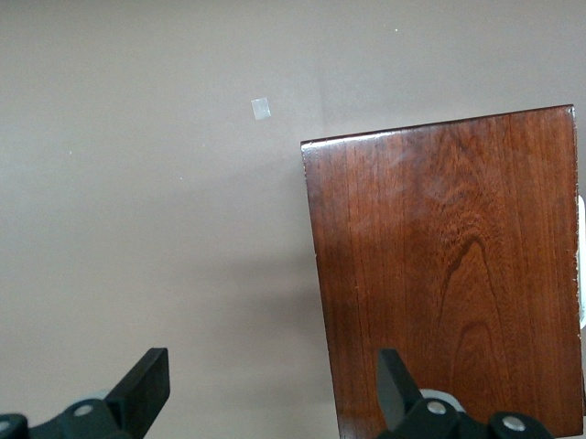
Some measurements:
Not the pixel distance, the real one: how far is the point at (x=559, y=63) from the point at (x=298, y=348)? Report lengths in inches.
22.9in.
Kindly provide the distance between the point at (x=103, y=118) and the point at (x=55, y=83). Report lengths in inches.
3.5in.
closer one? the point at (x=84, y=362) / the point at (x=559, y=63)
The point at (x=559, y=63).
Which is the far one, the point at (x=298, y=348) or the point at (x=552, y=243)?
The point at (x=298, y=348).
